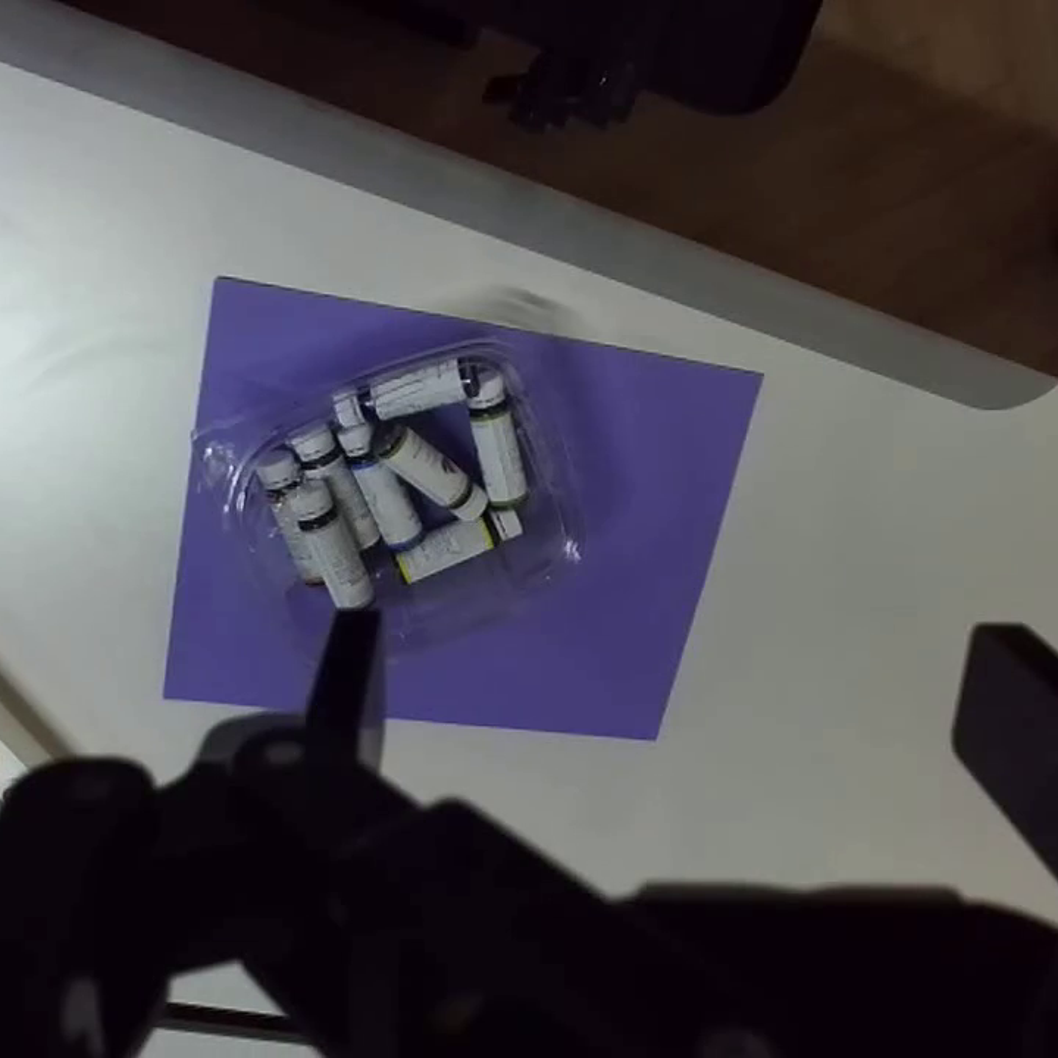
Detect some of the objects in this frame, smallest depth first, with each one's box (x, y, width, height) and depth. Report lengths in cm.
- small white bottle: [363, 357, 113, 63], 59.0 cm
- small white bottle: [288, 423, 93, 127], 59.0 cm
- small white bottle: [254, 450, 68, 135], 59.2 cm
- small white bottle: [373, 423, 115, 99], 59.4 cm
- small white bottle: [469, 369, 59, 141], 60.0 cm
- small white bottle: [338, 423, 85, 130], 61.6 cm
- small white bottle: [288, 479, 85, 131], 61.9 cm
- small white bottle: [394, 519, 103, 64], 62.8 cm
- purple sheet: [165, 278, 596, 461], 65.3 cm
- clear plastic container: [192, 337, 390, 318], 65.7 cm

